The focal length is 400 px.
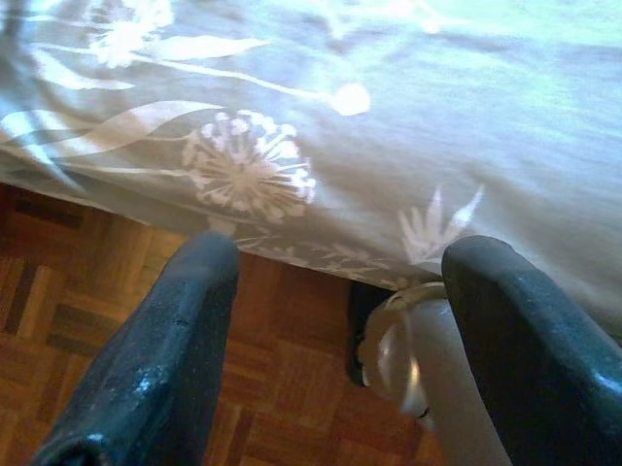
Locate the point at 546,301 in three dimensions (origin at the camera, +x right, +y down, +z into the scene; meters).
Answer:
(0.041, 0.012, 0.067)

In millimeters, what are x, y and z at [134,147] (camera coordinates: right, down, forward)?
(-109, -54, 239)

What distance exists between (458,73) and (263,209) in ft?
0.454

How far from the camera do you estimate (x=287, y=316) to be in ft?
2.140

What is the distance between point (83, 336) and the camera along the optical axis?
2.159 ft

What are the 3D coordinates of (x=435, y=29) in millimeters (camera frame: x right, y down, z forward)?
(70, -116, 215)

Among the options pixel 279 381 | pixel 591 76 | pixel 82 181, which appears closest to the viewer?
pixel 591 76

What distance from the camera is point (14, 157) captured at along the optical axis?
0.255m

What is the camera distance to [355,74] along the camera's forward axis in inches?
8.65

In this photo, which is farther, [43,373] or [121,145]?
[43,373]

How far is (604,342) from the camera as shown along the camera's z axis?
6.0cm

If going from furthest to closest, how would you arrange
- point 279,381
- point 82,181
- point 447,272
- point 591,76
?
point 279,381 > point 82,181 > point 591,76 > point 447,272

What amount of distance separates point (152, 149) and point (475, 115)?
0.628 ft

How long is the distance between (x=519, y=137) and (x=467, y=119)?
3.0 cm

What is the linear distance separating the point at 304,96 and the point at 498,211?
5.06 inches

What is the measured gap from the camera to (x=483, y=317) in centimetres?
8.3

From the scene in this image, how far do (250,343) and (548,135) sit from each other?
556mm

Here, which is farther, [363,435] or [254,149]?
[363,435]

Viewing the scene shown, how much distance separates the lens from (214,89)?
8.80 inches

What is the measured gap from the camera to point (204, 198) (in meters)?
0.253

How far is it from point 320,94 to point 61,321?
659 mm

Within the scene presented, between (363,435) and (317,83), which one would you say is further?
(363,435)

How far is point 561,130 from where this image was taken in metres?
0.209
